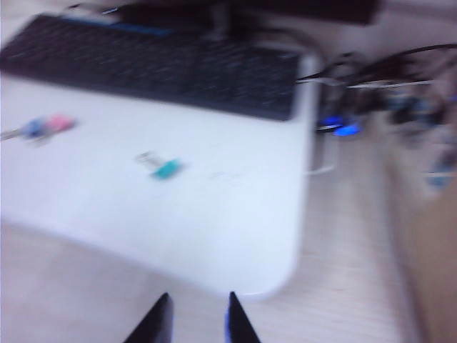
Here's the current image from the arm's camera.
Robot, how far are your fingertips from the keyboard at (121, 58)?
approx. 44.3 centimetres
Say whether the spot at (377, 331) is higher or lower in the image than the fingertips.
lower
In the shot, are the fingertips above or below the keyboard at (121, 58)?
below
